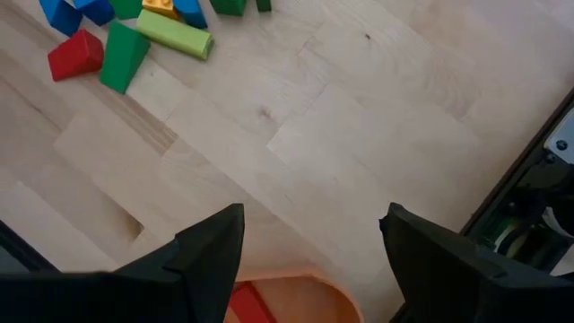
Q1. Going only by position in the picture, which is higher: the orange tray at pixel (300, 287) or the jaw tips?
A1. The jaw tips.

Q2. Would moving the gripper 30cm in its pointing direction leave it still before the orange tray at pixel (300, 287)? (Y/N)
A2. N.

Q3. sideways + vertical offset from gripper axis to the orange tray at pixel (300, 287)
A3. 0.1cm to the right, 16.0cm down.

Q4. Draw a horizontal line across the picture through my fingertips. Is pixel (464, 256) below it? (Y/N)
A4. Y.

